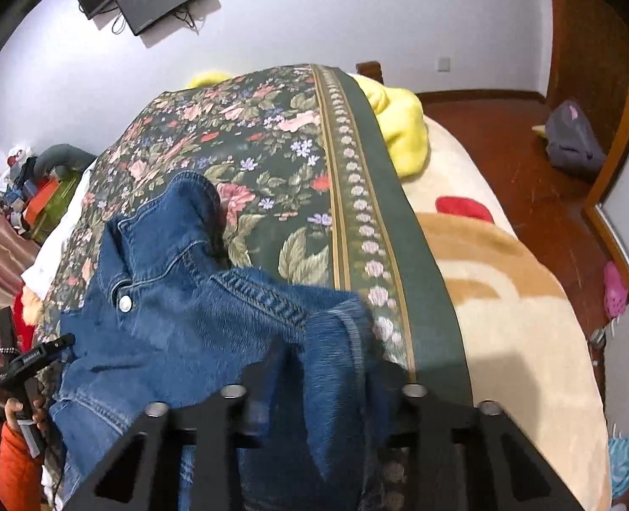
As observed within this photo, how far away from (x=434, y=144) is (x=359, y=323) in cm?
30.6

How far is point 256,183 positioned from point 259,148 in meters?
0.06

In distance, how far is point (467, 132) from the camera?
1.06m

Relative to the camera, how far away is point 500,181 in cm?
85.5

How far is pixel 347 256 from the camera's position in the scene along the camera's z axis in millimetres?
160

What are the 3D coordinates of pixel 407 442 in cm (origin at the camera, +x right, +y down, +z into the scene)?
(2.6, 5.3, 5.7)

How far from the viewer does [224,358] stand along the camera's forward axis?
0.429 ft

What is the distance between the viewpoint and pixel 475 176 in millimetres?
294

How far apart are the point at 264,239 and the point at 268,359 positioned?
113 mm

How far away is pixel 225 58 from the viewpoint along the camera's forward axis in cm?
97.0

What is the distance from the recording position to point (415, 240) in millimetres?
165

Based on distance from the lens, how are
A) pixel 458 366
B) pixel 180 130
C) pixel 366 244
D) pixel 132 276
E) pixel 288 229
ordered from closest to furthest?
pixel 458 366, pixel 366 244, pixel 288 229, pixel 132 276, pixel 180 130

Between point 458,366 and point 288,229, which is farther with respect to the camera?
point 288,229

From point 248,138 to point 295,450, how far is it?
32.3cm

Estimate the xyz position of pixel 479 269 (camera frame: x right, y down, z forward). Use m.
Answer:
(0.108, 0.007, 0.147)

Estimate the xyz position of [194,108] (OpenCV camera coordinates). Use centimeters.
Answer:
(-28.1, -34.9, 49.6)

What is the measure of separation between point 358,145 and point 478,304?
0.19m

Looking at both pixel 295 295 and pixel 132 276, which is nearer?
pixel 295 295

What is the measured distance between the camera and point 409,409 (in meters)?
0.07

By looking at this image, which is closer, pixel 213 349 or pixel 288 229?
pixel 213 349

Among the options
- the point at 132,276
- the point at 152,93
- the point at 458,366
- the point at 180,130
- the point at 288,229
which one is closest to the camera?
the point at 458,366

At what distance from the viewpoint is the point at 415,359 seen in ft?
0.37

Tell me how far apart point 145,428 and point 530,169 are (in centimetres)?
137.6
